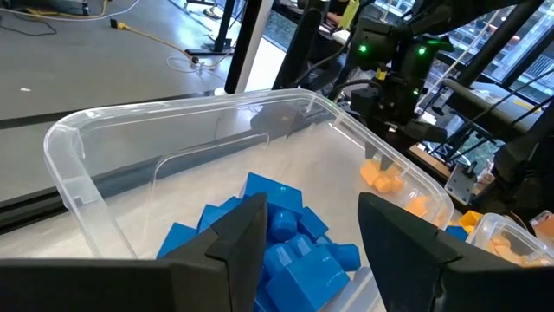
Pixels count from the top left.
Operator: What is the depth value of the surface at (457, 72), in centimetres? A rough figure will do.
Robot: Roughly 88 centimetres.
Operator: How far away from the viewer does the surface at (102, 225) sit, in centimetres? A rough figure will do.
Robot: Roughly 12 centimetres.
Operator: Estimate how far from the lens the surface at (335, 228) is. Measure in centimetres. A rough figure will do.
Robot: Roughly 38 centimetres.
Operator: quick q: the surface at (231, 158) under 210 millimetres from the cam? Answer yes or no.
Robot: No.
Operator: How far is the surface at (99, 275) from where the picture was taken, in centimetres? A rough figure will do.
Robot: Roughly 4 centimetres.
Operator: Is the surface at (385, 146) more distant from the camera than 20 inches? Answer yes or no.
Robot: No.
